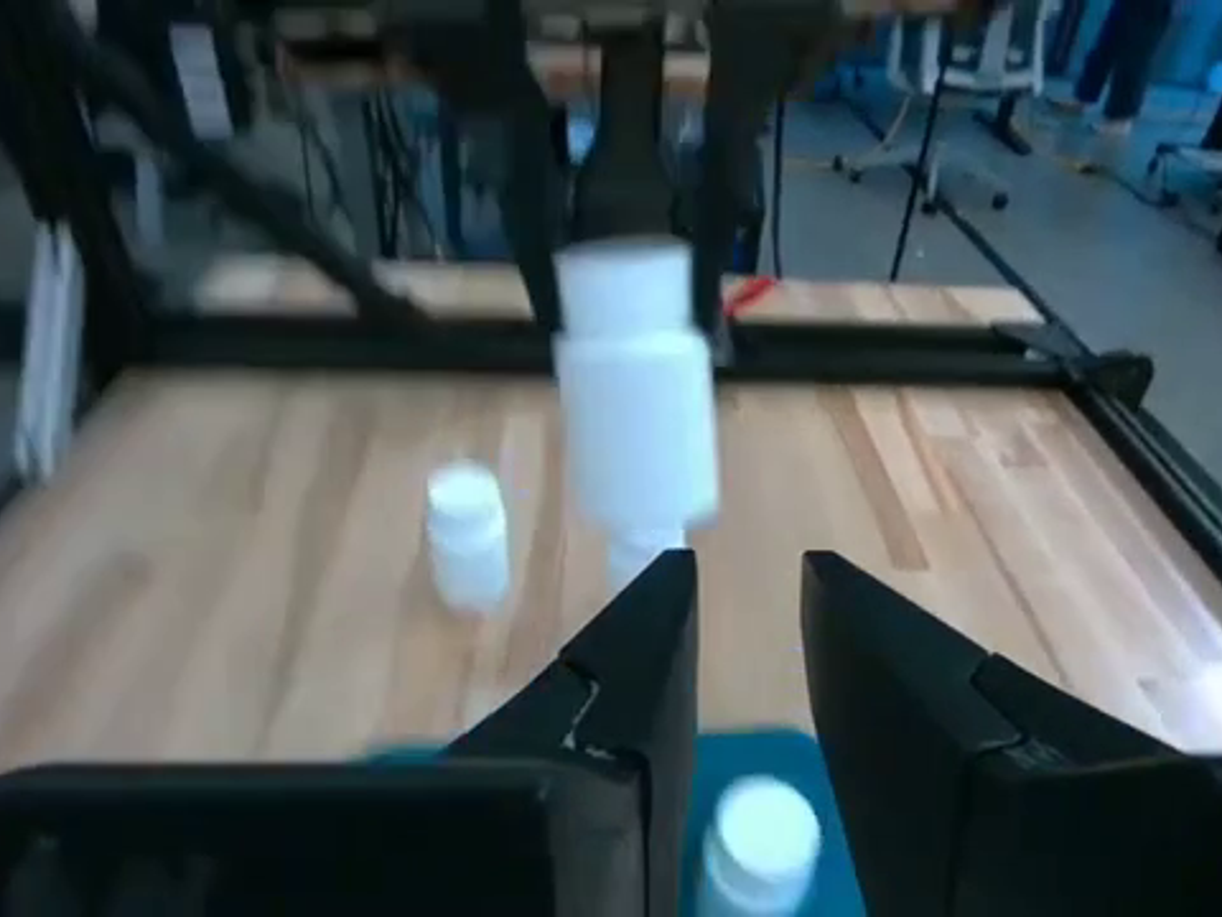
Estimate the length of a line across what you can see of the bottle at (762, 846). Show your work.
Physical size ≈ 4.0 cm
Edges: (703, 846), (818, 846)
Size in pixels = 818 − 703 = 115 px
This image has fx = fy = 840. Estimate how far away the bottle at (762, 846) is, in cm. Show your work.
Depth = focal length × physical size ÷ size in pixels = 840 × 4.0 ÷ 115 = 29.2 cm
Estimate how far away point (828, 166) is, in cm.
383.4
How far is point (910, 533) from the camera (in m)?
0.534
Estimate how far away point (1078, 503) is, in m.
0.572
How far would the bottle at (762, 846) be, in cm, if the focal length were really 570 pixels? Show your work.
Depth = focal length × physical size ÷ size in pixels = 570 × 4.0 ÷ 115 = 19.8 cm
